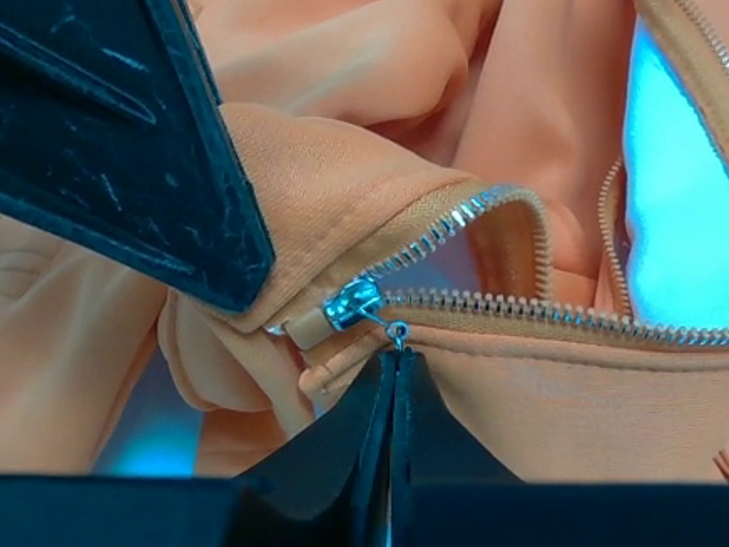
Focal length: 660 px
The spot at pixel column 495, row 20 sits 31.7 cm from the camera.
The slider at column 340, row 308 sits 14.5 cm from the camera.
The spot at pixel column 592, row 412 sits 15.6 cm from the camera.
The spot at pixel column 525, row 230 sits 16.1 cm from the camera.
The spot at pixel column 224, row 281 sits 12.4 cm from the camera.
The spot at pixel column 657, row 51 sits 22.2 cm from the camera.
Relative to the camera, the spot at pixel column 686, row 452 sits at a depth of 16.4 cm.
